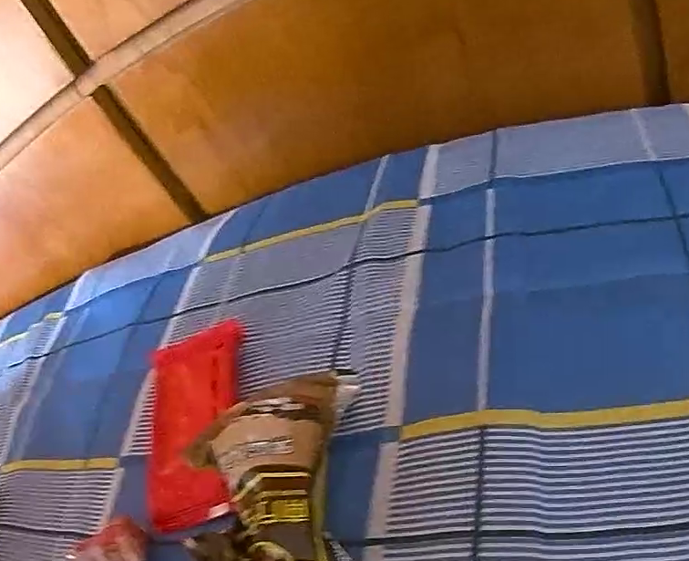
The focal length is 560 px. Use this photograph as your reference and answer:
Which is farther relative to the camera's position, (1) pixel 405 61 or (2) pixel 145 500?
(1) pixel 405 61

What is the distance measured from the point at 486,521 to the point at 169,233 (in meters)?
0.426

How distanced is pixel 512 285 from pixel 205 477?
0.169 m

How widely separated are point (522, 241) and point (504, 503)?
0.138 metres

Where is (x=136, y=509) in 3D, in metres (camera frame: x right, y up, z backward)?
(-0.115, -0.113, -0.267)

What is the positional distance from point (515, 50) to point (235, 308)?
246mm

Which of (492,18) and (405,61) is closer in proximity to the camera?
(492,18)

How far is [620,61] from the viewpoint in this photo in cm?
32.8

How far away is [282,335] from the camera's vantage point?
305 mm

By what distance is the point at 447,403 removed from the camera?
22.2 cm

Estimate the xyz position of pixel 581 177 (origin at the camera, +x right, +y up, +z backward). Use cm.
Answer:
(12.6, 6.3, -29.0)

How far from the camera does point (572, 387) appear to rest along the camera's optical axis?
20.1cm

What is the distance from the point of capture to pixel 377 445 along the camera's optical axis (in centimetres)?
22.4

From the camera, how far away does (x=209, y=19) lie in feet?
1.199

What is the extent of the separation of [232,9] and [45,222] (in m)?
0.304

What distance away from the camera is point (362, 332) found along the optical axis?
275 millimetres

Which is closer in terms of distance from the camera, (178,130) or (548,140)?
(548,140)

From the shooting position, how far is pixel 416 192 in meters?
0.342

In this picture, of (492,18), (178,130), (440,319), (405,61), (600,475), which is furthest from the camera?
(178,130)

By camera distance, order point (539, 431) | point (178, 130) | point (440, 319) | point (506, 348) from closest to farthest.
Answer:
point (539, 431) < point (506, 348) < point (440, 319) < point (178, 130)

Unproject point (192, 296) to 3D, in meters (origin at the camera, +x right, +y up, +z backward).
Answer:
(-0.104, -0.007, -0.379)

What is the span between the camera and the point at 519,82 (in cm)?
35.9

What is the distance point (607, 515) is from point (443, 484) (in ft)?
0.207
